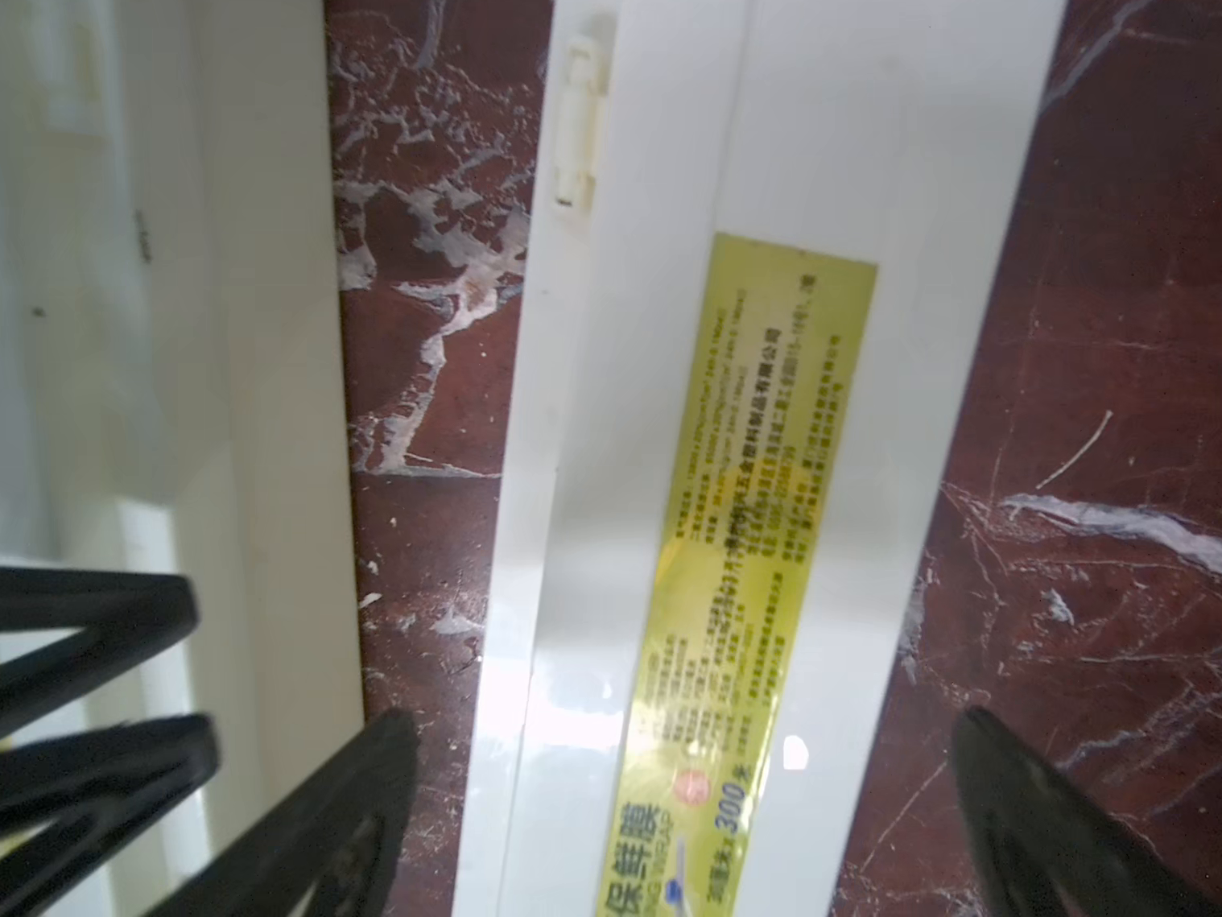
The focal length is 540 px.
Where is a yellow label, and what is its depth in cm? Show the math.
Location: (786, 301)
Edge pixels: (656, 574), (801, 601)
Size in pixels = √((801 - 656)² + (601 - 574)²) = 147 px
Actual size ≈ 3.0 cm
Distance = focal length × actual size / size in pixels = 540 × 3.0 / 147 = 11.0 cm
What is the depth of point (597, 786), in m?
0.118
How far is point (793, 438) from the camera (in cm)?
10.5
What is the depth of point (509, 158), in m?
0.192
